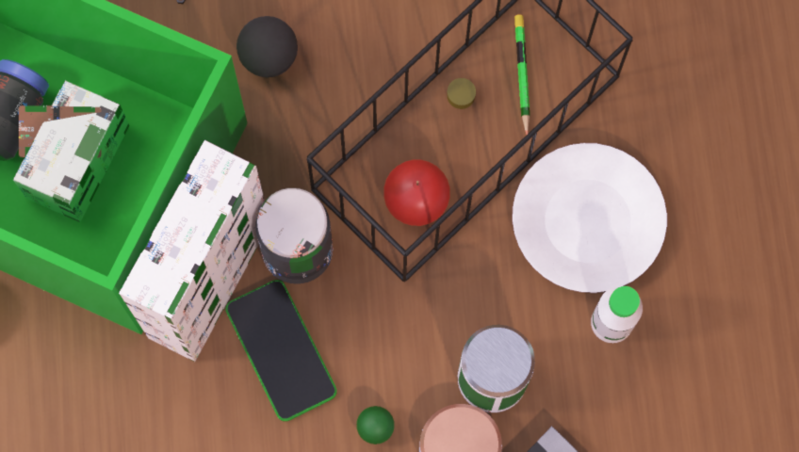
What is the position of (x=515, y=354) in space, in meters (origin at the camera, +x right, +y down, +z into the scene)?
(0.117, 0.129, 1.869)

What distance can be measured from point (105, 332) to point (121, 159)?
192 mm

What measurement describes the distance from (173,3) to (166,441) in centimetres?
49.0

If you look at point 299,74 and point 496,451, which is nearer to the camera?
point 496,451

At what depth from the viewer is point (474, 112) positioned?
204.8cm

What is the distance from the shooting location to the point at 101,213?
6.606 feet

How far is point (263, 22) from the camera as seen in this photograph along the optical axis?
200.8cm

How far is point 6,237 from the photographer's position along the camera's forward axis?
1.783m

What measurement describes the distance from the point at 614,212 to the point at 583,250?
5.5 cm

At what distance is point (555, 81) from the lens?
2058 mm

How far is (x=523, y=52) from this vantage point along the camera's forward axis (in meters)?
2.056

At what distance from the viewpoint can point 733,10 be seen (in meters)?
2.080

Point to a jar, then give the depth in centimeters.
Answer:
[294, 235], 188.2 centimeters

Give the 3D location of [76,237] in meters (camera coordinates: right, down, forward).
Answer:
(-0.348, 0.013, 2.006)

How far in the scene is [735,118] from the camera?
204.9cm

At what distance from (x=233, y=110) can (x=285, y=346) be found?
0.837 feet

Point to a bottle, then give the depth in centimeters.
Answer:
(616, 314), 188.6 centimeters
